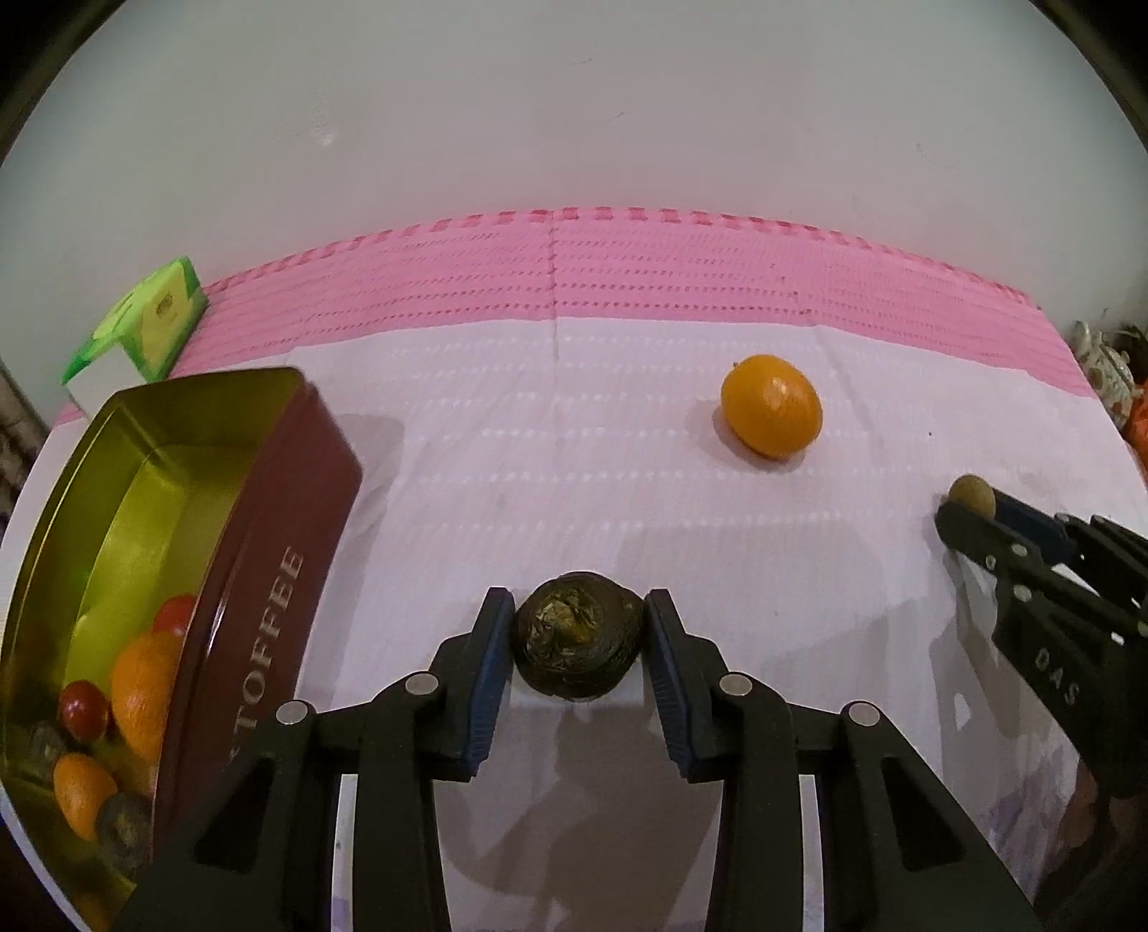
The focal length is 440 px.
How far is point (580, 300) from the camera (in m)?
0.22
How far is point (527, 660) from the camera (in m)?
0.10
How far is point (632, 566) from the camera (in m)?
0.14
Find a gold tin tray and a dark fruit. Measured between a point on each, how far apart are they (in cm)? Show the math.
Gold tin tray: pixel (217, 487), depth ≈ 15.5 cm
Dark fruit: pixel (575, 635), depth ≈ 10.3 cm
Difference in the image plane ≈ 17.1 cm
Depth difference = 15.5 − 10.3 = 5.2 cm
Total distance = √(difference in the image plane² + depth difference²) = √(17.1² + 5.2²) = 17.9 cm
